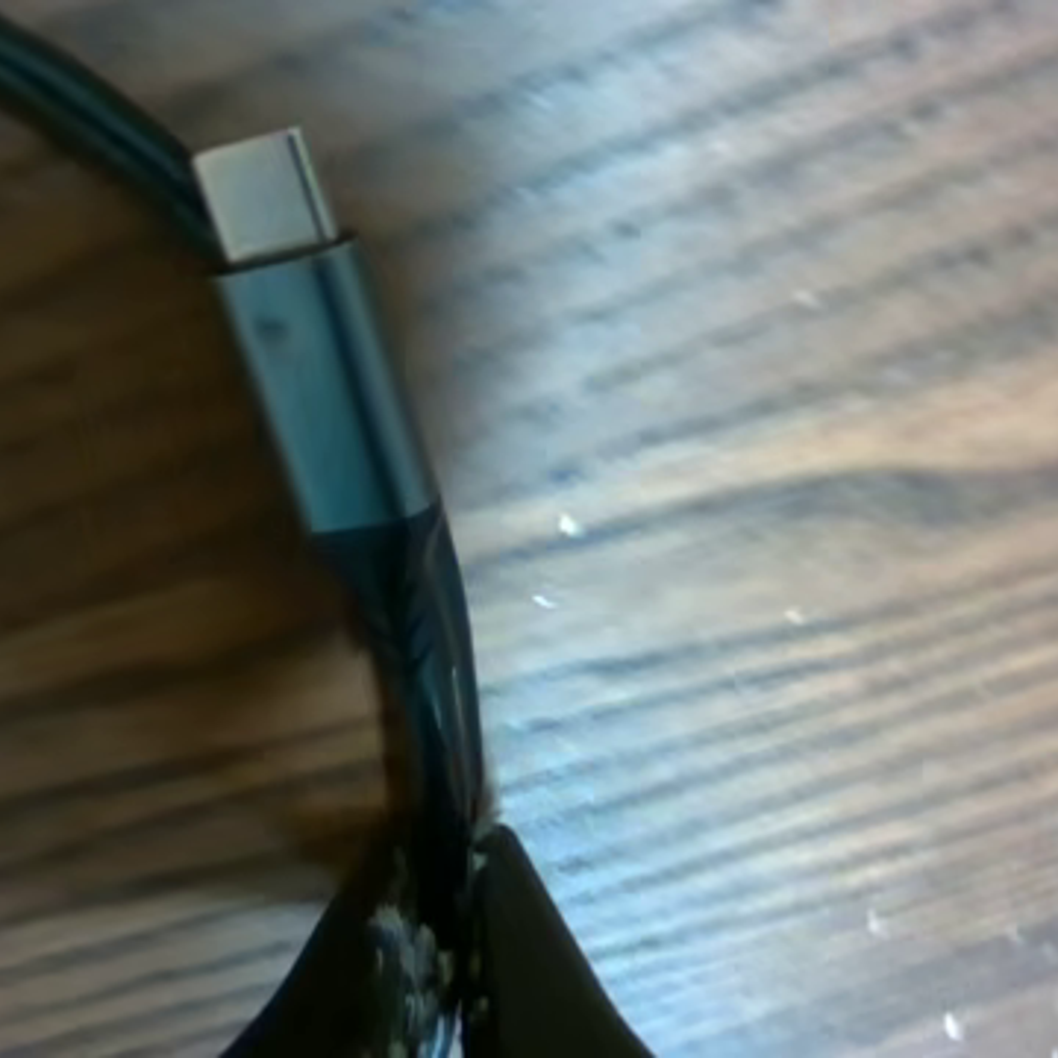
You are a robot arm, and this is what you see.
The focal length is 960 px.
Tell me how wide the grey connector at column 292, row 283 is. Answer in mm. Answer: 10 millimetres
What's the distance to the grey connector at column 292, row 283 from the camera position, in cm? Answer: 7.3 centimetres
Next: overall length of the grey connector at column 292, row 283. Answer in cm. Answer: 3.1 centimetres
